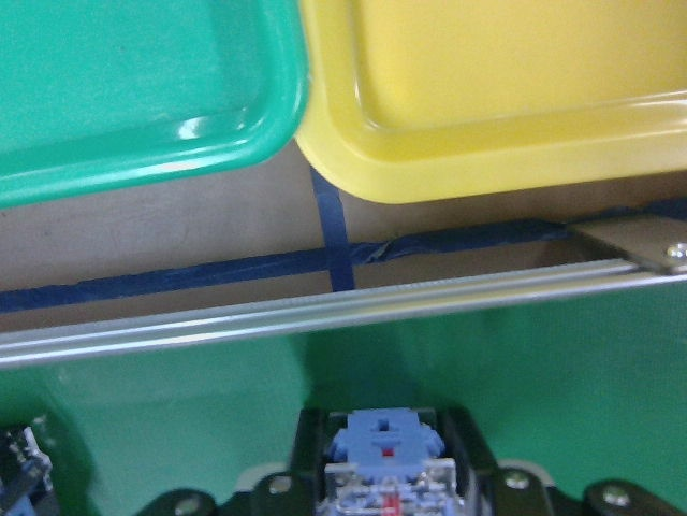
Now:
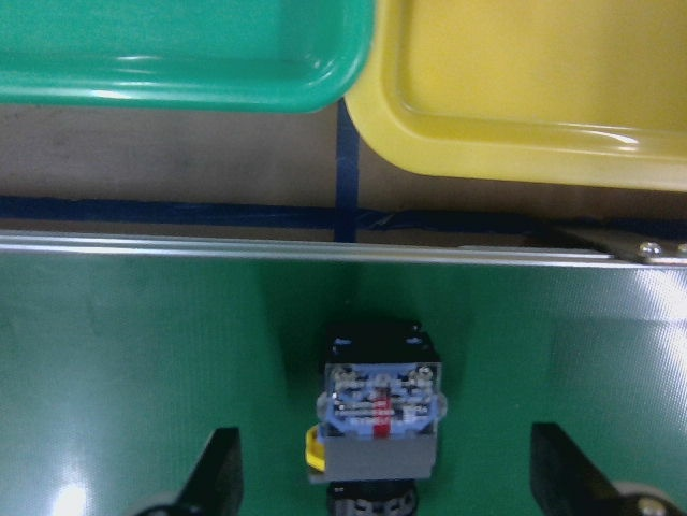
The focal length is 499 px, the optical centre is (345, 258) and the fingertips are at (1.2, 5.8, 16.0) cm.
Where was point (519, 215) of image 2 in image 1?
[534, 218]
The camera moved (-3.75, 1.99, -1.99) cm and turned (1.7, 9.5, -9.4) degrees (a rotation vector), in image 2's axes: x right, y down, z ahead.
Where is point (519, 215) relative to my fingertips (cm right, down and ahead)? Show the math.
Same point in image 1: (534, 218)
Lens distortion: small
Corrected for the turn = (534, 218) rotated by (-1.7, -9.5, 9.4) degrees = (447, 258)
Shift in x = 447 - 519 = -72 px
Pixels from centre = 447 - 345 = 102 px
Depth = (focal length * move right - pixels from centre * move ahead) / shift = (499 * (-3.75) - 102 * (-1.99)) / (-72) = (-1871.25 - (-202.98)) / (-72) = -1668.27 / (-72) = 23.2 cm
Right of the camera = (x - centre x) * depth / focal length = (519 - 345) * 23.2 / 499 = 8.1 cm
Down from the camera = (y - centre y) * depth / focal length = (215 - 258) * 23.2 / 499 = -2.0 cm
Offset = (right, down, depth) - fingertips = (8.1, -2.0, 23.2) - (1.2, 5.8, 16.0) = (6.9, -7.8, 7.2) cm
Between the fingers? no
